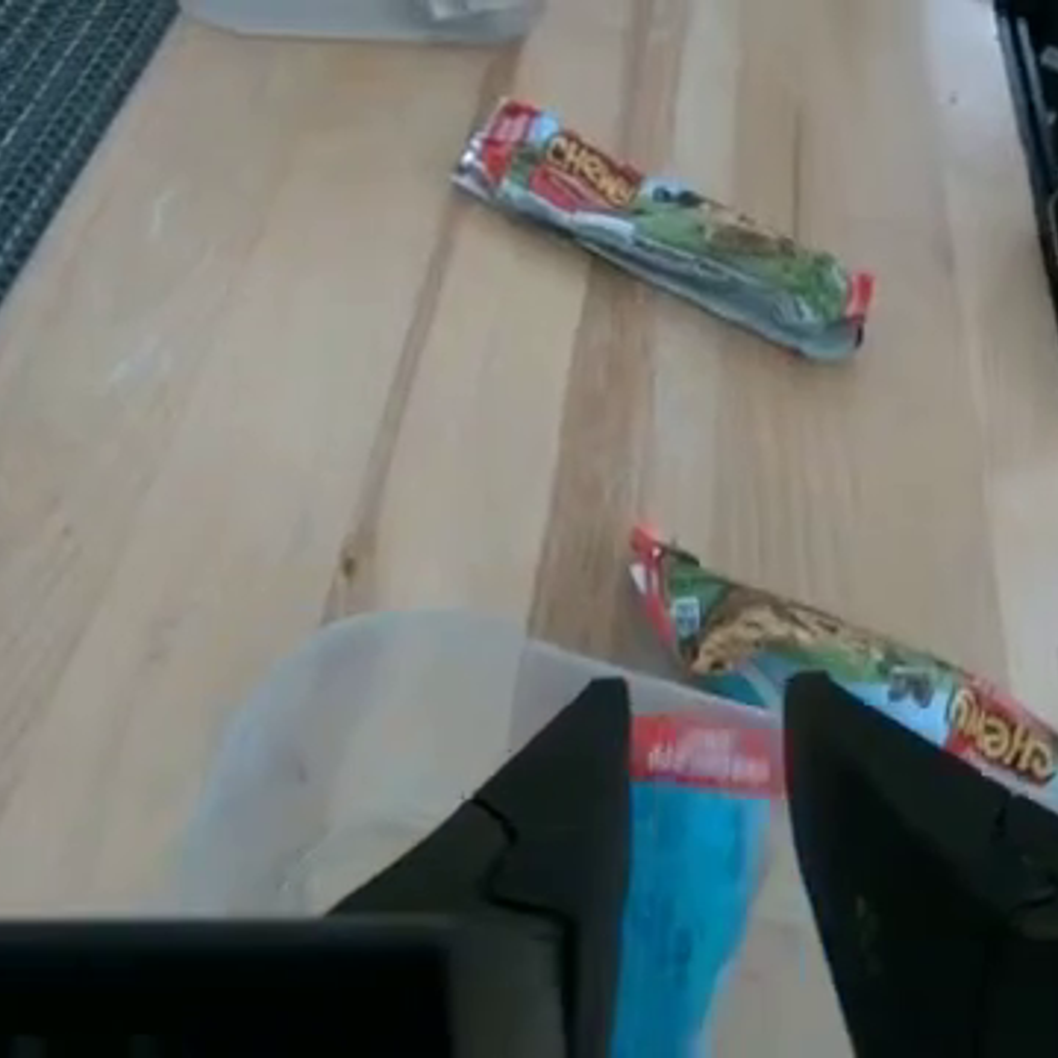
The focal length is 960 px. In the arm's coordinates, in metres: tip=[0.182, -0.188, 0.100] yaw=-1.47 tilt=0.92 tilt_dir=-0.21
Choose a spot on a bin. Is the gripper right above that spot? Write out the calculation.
Bin: pixel (371, 747)
Going straight down, the gripper lands at: (467, 868)
Offset right in the picture ~ -0.023 m
Offset up in the picture ~ 0.023 m
Picture right, in the arm's axes = (cos(yaw), sin(yaw)) = (cos(-1.47), sin(-1.47)) = (0.101, -0.995)
Picture up, in the arm's axes = (-sin(yaw), cos(yaw)) = (0.995, 0.101)
Move = offset right * picture right + offset up * picture up = -0.023 * (0.101, -0.995) + 0.023 * (0.995, 0.101) = (0.021, 0.025) m
New position = tip + move = (0.182, -0.188) + (0.021, 0.025) = (0.203, -0.163) m
Distance to move = sqrt(0.021**2 + 0.025**2) = 0.033 m
Lined up (within 0.02 m)? 0.033 >= 0.02, so no
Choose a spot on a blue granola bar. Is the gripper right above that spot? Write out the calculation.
Blue granola bar: pixel (692, 862)
Going straight down, the gripper lands at: (467, 868)
Offset right in the picture ~ 0.015 m
Offset up in the picture ~ -0.011 m
Picture right, in the arm's axes = (cos(yaw), sin(yaw)) = (cos(-1.47), sin(-1.47)) = (0.101, -0.995)
Picture up, in the arm's axes = (-sin(yaw), cos(yaw)) = (0.995, 0.101)
Move = offset right * picture right + offset up * picture up = 0.015 * (0.101, -0.995) + (-0.011) * (0.995, 0.101) = (-0.009, -0.016) m
New position = tip + move = (0.182, -0.188) + (-0.009, -0.016) = (0.173, -0.204) m
Distance to move = sqrt((-0.009)**2 + (-0.016)**2) = 0.018 m
Lined up (within 0.02 m)? 0.018 < 0.02, so yes
